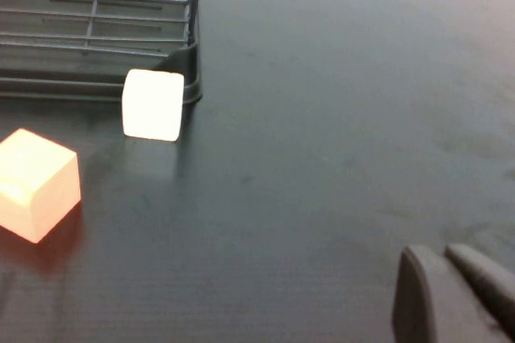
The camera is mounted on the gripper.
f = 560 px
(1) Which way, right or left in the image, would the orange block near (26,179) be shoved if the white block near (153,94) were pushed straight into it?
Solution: Left
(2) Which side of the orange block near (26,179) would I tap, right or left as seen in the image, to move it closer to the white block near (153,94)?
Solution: Left
